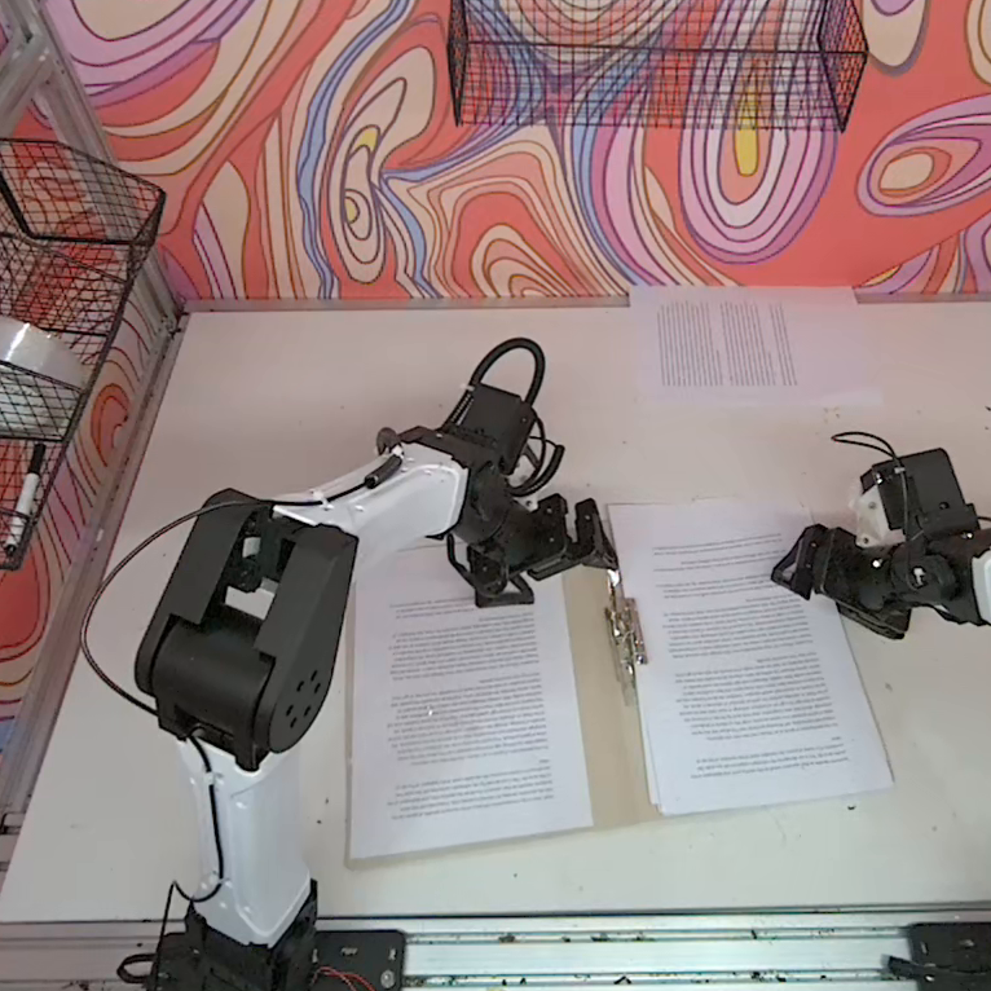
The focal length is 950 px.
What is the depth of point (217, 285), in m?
1.252
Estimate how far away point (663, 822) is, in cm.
82.0
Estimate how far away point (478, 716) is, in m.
0.889
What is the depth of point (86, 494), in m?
1.077
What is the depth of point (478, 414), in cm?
81.9
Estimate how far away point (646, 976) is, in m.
0.765
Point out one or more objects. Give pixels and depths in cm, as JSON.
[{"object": "silver tape roll", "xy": [1, 374], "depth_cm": 71.1}]
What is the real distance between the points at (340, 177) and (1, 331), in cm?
46.8
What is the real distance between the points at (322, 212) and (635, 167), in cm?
38.9
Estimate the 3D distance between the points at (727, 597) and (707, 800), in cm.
20.1
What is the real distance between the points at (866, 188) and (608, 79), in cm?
35.7
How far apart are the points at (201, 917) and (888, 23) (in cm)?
101.2
